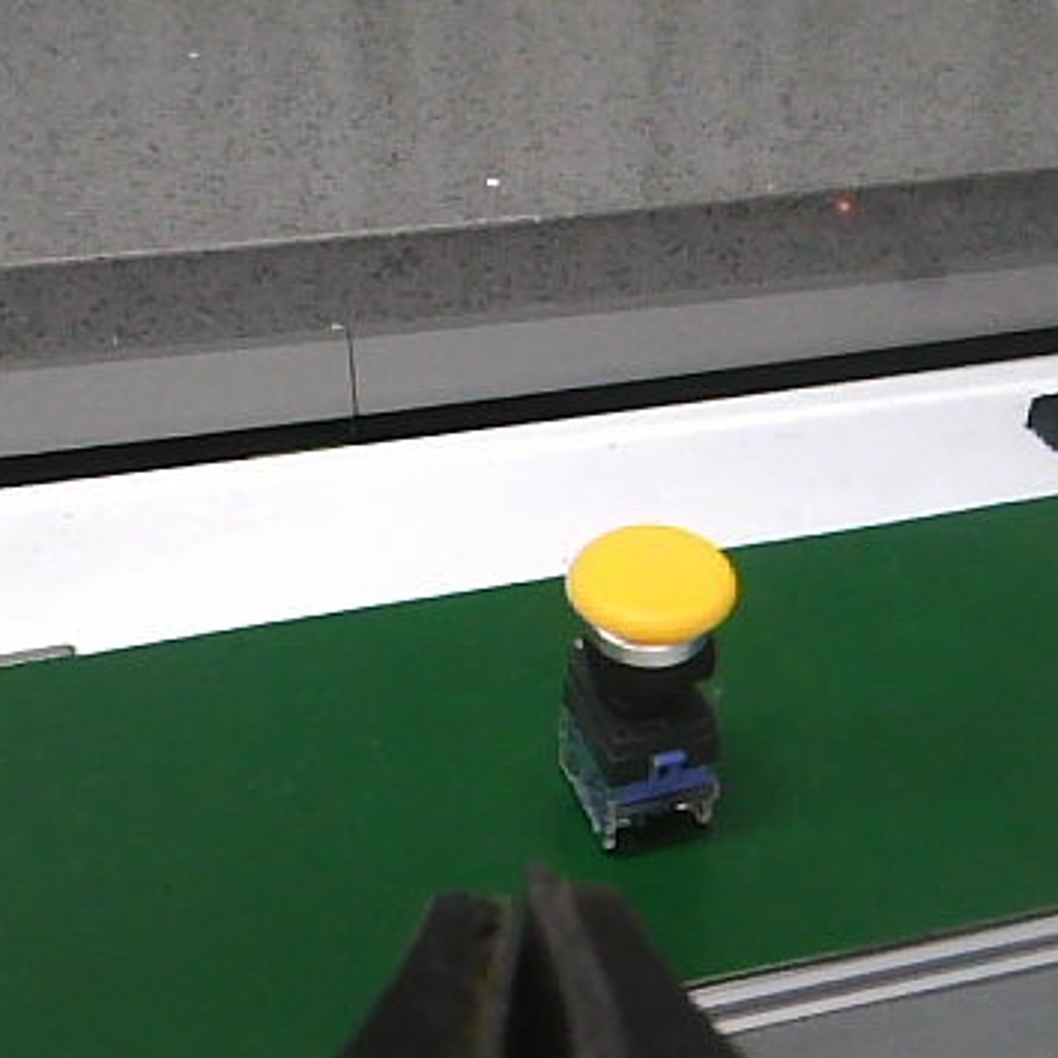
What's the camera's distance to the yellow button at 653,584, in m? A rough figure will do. 0.31 m.
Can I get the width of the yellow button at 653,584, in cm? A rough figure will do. 4 cm.
